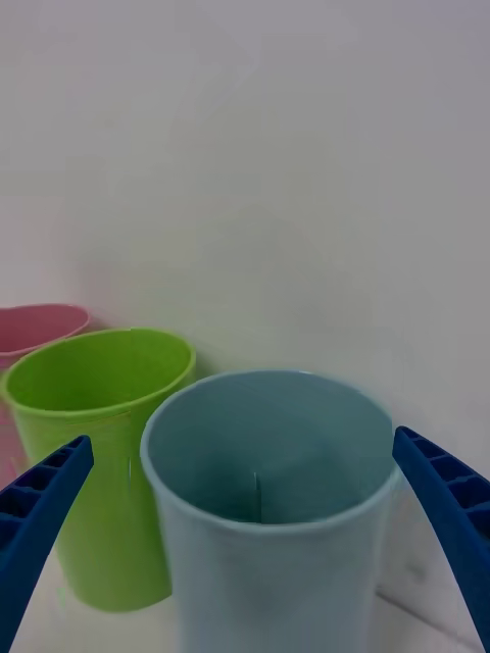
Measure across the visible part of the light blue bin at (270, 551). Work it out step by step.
Physical span: about 12.8 cm
Edges: (158, 511), (387, 511)
Apparent span = 387 - 158 = 229 px
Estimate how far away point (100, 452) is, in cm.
30.1
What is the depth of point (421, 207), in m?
0.26
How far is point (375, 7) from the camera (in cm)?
23.7
